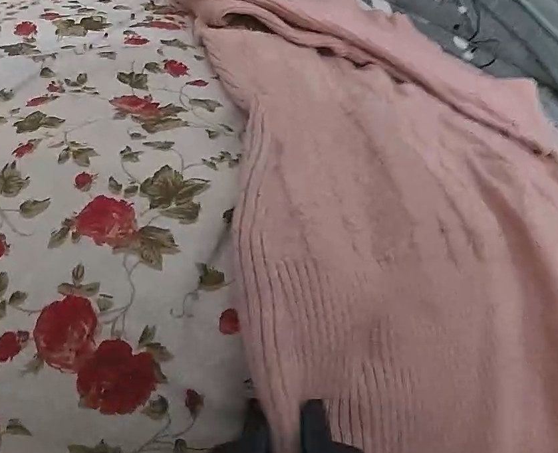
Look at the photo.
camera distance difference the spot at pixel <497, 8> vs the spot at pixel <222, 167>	29 centimeters
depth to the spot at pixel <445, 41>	49 centimeters
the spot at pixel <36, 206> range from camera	12 centimeters
